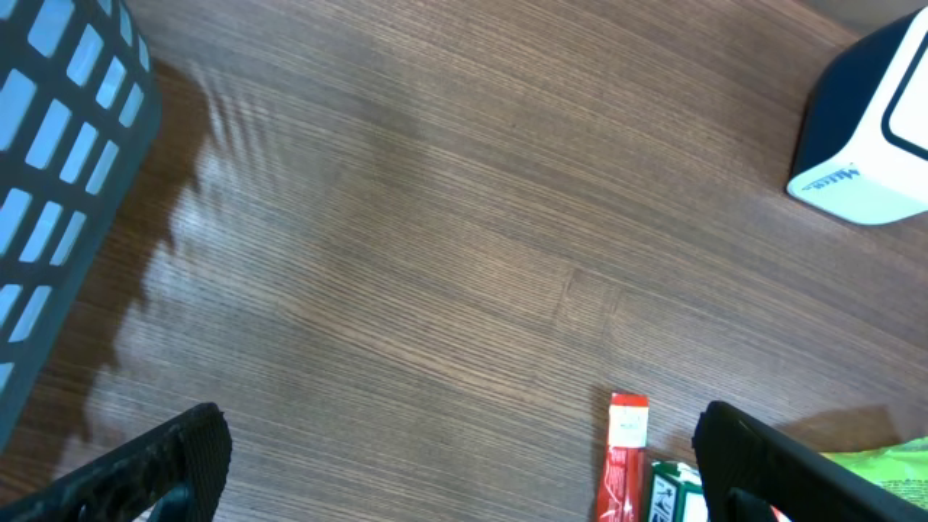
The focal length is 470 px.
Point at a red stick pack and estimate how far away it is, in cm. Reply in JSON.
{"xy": [624, 469], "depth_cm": 29.9}
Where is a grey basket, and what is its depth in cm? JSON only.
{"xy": [79, 93], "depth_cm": 19.0}
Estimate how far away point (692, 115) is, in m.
0.35
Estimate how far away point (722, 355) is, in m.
0.33
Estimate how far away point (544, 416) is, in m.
0.30
